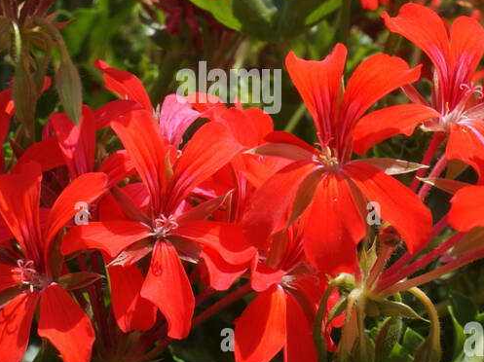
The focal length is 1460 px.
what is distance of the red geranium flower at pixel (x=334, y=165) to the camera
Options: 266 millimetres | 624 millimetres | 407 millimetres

266 millimetres

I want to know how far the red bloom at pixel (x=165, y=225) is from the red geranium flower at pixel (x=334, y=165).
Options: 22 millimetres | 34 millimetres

34 millimetres

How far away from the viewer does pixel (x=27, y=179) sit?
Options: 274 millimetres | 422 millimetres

274 millimetres

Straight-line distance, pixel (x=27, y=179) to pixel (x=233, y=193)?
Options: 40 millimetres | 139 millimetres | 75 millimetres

40 millimetres

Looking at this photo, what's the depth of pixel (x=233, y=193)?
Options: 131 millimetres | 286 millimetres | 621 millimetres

286 millimetres

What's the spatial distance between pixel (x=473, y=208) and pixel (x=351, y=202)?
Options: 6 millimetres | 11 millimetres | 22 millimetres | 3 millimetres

22 millimetres

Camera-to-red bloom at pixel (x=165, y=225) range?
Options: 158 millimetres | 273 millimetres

273 millimetres

